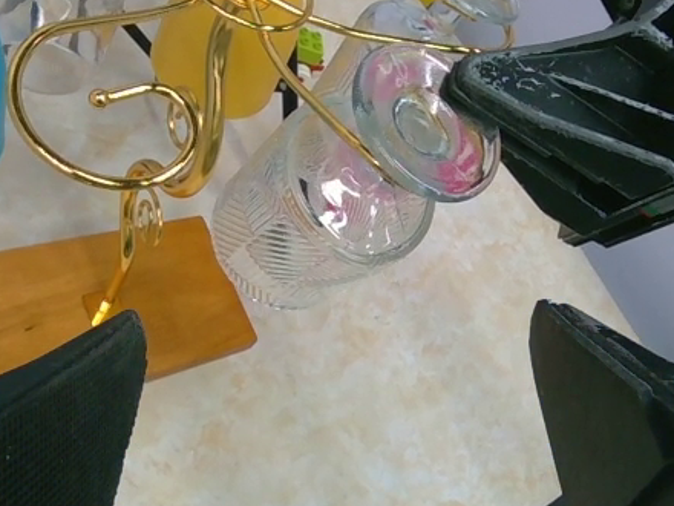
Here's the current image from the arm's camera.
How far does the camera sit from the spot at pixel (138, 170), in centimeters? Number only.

38.5

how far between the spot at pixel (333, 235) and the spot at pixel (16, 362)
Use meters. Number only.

0.313

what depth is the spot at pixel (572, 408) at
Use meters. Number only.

0.123

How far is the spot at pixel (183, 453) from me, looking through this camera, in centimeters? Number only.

48.3

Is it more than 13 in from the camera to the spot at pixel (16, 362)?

yep

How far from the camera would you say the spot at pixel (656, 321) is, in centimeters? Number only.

85.4

